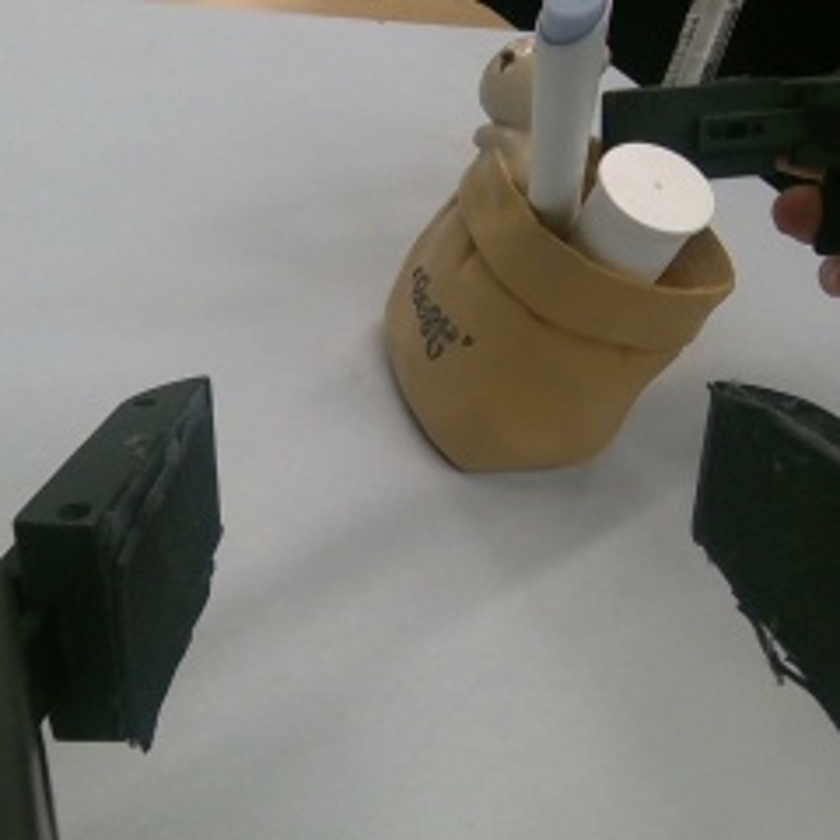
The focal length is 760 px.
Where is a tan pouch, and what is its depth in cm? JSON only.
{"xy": [533, 337], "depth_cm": 18.9}
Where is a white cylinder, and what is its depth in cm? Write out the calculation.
Pixel: (652, 201)
Edges: (625, 271), (669, 153)
Size in pixels = sqrt((669 - 625)^2 + (271 - 153)^2) = 126 px
True size: about 2.8 cm
Distance from the camera = focal length * true size / size in pixels = 760 * 2.8 / 126 = 16.9 cm
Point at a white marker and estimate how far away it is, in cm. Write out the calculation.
Pixel: (554, 162)
Edges: (534, 113), (594, 117)
Size in pixels = sqrt((594 - 534)^2 + (117 - 113)^2) = 60 px
True size: about 1.2 cm
Distance from the camera = focal length * true size / size in pixels = 760 * 1.2 / 60 = 15.2 cm
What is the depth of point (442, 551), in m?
0.202
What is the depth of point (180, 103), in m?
0.316
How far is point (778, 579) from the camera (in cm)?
8.7
